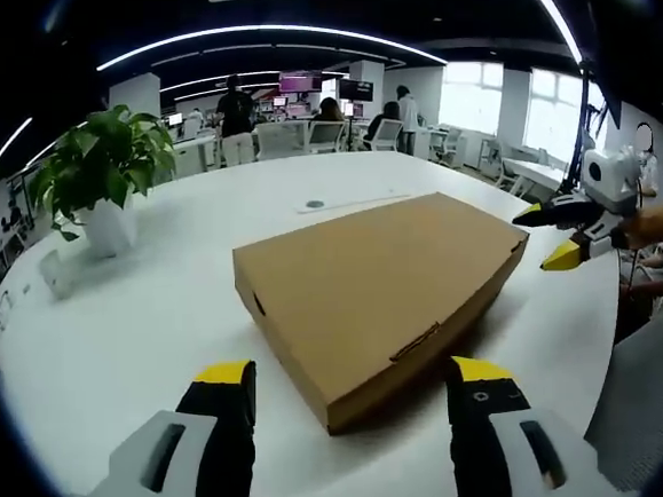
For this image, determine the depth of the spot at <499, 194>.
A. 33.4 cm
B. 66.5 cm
B

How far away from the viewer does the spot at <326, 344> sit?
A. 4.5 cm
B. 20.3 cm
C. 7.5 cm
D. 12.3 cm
D

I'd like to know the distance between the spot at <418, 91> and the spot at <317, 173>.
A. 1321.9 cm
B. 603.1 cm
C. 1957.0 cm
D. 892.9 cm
B

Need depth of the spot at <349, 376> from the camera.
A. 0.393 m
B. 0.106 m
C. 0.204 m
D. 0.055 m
B

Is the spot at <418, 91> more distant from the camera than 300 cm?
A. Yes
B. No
A

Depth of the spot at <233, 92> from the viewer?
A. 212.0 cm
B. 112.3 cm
A

